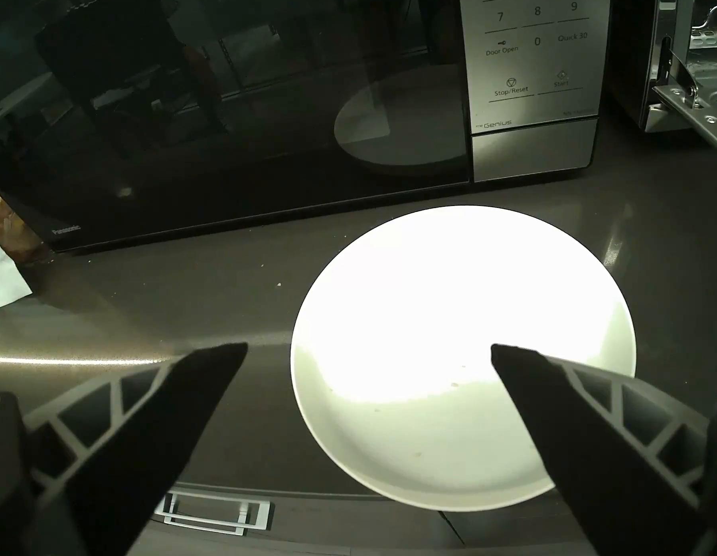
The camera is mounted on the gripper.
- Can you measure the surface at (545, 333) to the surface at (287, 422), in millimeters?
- The vector from the surface at (545, 333) to the surface at (287, 422) has a length of 154 mm.
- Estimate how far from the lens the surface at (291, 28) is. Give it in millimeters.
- The z-distance from the camera to the surface at (291, 28) is 205 mm.
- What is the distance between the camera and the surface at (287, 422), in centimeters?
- The surface at (287, 422) has a depth from the camera of 22.4 cm.
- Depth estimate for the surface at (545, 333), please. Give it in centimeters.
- The surface at (545, 333) sits 20.9 cm from the camera.
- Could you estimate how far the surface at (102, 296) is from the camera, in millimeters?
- From where the picture was taken, the surface at (102, 296) is about 340 mm away.
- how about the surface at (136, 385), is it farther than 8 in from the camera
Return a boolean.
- False
